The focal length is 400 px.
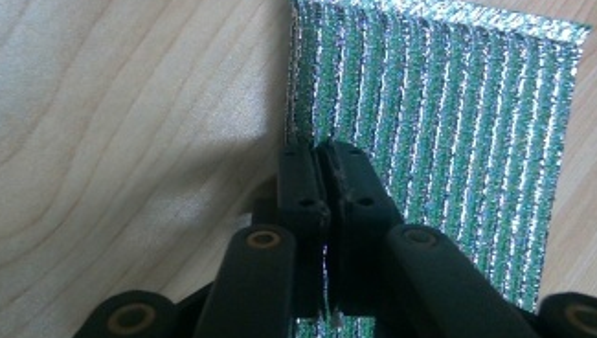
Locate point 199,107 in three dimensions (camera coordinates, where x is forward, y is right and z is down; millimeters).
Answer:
(106, -27, -17)

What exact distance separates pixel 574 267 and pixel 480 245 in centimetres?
6.8

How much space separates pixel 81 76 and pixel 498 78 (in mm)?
118

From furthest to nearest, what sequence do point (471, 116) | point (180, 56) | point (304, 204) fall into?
point (471, 116), point (180, 56), point (304, 204)

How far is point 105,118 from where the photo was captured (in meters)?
0.10

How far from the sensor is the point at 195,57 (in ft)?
0.34

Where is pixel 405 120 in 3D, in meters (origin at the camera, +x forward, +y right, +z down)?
(0.114, 0.030, -0.014)

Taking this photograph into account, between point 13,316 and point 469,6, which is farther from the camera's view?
point 469,6

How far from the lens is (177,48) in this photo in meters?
0.10

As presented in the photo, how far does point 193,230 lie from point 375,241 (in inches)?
2.12

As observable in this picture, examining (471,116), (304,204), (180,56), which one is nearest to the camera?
(304,204)

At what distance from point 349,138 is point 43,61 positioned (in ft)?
0.26

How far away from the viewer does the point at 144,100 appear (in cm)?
10.0

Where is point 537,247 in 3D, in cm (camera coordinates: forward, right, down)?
(14.5, 8.5, 2.8)

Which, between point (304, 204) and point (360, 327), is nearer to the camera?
point (304, 204)

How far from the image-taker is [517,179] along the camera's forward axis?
5.33 inches

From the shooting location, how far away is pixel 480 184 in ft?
0.43

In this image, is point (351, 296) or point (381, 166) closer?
point (351, 296)

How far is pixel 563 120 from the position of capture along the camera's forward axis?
13.9cm

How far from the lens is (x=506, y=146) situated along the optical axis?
0.13 meters

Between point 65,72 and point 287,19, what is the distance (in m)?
0.06

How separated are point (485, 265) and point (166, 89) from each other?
0.12 m

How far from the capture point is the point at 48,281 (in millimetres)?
97
